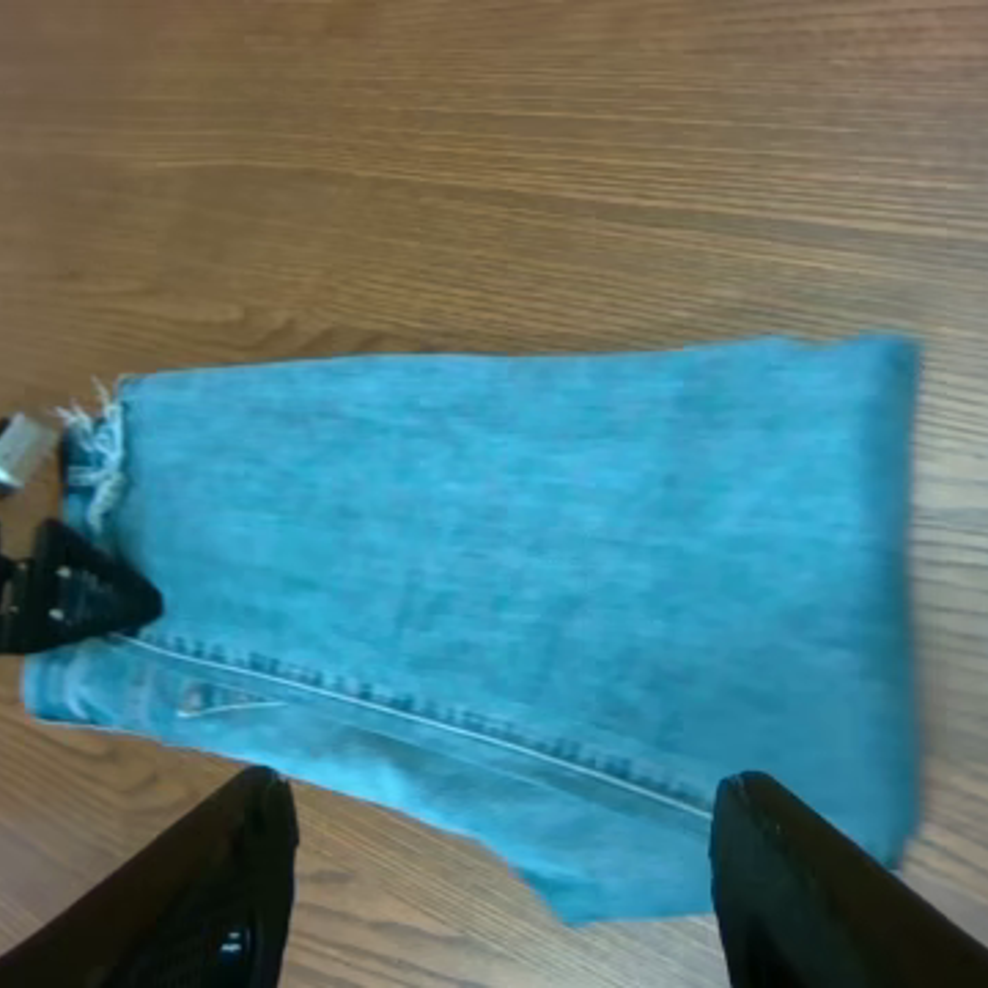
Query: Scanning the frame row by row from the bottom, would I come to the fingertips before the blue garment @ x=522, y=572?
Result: Yep.
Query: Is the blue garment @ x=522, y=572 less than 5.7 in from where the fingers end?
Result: Nope.
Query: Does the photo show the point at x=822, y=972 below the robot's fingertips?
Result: Yep.
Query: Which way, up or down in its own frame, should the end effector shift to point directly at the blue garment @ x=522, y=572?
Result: Down.
